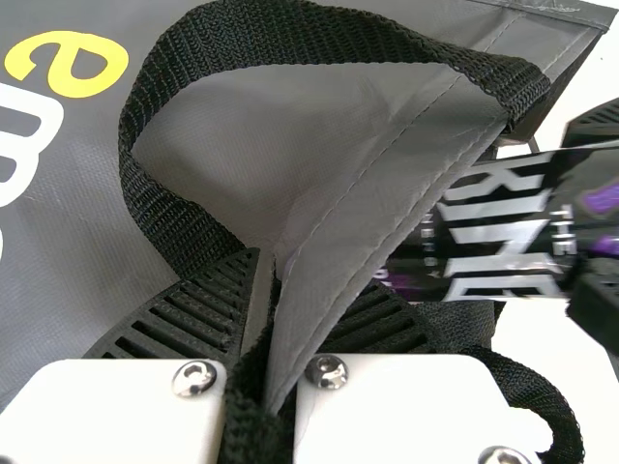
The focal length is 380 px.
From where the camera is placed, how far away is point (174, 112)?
203 millimetres

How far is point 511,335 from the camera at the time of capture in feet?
1.293

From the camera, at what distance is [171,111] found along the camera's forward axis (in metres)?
0.204

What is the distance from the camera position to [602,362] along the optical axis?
0.412 m

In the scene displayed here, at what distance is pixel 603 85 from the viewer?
1.865 ft

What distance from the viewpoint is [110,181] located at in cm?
18.7
